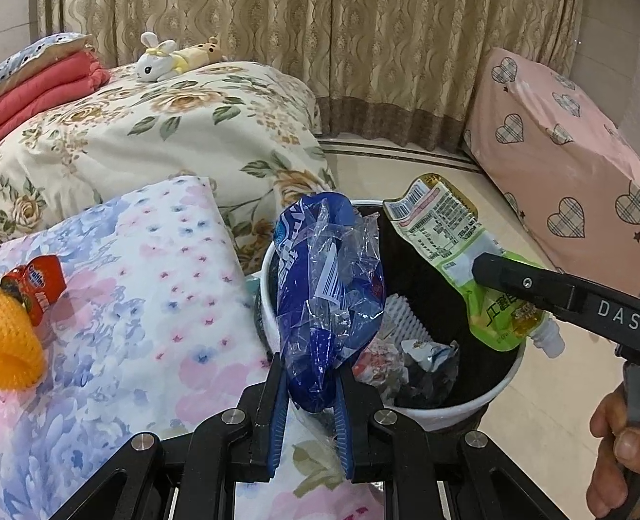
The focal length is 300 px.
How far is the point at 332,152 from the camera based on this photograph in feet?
5.085

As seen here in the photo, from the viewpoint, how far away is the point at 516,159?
4.065 ft

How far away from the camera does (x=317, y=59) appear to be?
137.2 centimetres

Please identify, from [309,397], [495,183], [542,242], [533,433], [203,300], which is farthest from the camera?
[495,183]

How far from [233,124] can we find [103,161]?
0.336 meters

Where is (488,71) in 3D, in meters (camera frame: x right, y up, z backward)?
(0.991, 1.127, -1.300)

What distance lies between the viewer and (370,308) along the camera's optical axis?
0.113 m

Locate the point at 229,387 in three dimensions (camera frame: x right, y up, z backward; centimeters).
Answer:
(-5.6, -7.9, -16.9)

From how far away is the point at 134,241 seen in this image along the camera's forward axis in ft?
0.844

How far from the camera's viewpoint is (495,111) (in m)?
1.321

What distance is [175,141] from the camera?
572 millimetres

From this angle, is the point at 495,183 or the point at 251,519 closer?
the point at 251,519

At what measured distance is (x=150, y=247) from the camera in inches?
9.93

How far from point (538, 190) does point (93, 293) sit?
5.221ft

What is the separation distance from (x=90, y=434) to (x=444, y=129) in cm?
204.8

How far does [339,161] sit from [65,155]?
48.31 inches

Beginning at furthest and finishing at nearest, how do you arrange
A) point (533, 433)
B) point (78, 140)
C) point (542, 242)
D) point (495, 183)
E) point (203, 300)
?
point (495, 183), point (542, 242), point (533, 433), point (78, 140), point (203, 300)

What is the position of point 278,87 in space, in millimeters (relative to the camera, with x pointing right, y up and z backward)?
(-125, 556, -848)

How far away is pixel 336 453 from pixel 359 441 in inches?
4.09

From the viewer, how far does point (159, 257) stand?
244 millimetres

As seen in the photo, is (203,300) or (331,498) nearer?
(331,498)

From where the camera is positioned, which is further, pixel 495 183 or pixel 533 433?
pixel 495 183

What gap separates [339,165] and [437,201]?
1352 mm
